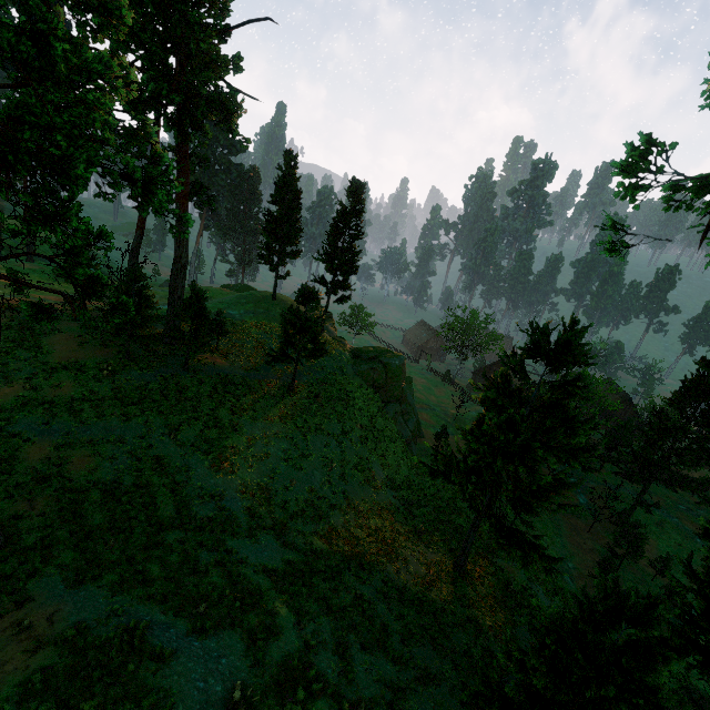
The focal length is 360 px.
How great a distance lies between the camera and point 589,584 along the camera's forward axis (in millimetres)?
32469

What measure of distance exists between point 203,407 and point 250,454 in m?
4.32

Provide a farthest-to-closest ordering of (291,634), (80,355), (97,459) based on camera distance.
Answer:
(80,355) → (97,459) → (291,634)

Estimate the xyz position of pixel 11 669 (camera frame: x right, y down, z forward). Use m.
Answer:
(-8.21, 7.52, 8.48)

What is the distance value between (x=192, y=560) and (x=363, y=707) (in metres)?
7.71

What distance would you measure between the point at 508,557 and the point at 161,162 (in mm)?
22966

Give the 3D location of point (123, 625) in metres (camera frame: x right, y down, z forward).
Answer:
(-6.42, 7.50, 9.86)

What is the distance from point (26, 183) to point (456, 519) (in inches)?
2512

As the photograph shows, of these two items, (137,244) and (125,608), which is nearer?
(125,608)

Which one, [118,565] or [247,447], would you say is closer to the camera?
[118,565]

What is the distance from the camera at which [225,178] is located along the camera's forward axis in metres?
78.6

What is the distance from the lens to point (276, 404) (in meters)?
26.5

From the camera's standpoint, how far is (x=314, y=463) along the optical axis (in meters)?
24.4

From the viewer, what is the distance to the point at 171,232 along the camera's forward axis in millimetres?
11125

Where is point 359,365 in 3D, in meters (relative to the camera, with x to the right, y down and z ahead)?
(0.49, 1.03, 34.75)

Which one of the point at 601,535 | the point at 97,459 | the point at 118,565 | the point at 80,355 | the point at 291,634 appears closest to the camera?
the point at 291,634

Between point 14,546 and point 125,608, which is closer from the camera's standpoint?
point 125,608

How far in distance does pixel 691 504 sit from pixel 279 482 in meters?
62.7

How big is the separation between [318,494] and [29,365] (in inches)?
742

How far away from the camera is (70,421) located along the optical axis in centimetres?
1839

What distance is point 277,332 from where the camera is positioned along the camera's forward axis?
36.9 m

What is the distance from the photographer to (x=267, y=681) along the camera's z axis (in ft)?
32.4

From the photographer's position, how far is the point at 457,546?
25.4m
